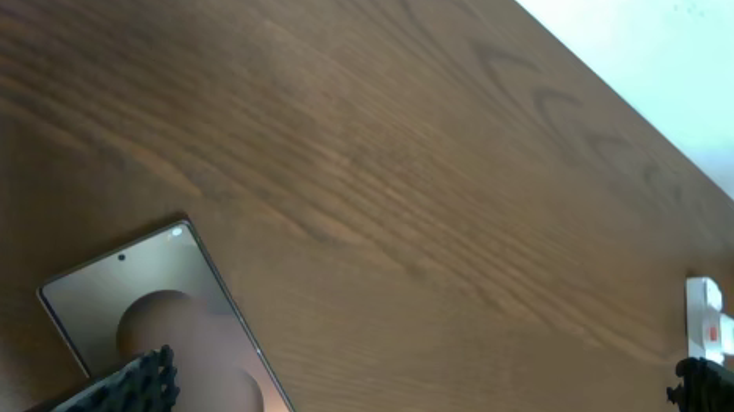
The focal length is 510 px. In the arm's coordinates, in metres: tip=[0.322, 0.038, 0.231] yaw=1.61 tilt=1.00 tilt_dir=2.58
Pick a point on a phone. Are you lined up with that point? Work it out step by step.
Phone: at (138, 301)
Where the gripper would land if lowered straight down: (132, 373)
Offset right in the image ≈ -0.006 m
Offset up in the image ≈ 0.037 m
Image right, in the arm's axes = (cos(yaw), sin(yaw)) = (cos(1.61), sin(1.61)) = (-0.039, 0.999)
Image up, in the arm's axes = (-sin(yaw), cos(yaw)) = (-0.999, -0.039)
Move = offset right × image right + offset up × image up = -0.006 × (-0.039, 0.999) + 0.037 × (-0.999, -0.039) = (-0.037, -0.007) m
New position = tip + move = (0.322, 0.038) + (-0.037, -0.007) = (0.285, 0.031) m
Distance to move = √((-0.037)² + (-0.007)²) = 0.038 m
Lined up (within 0.02 m)? 0.038 ≥ 0.02, so no
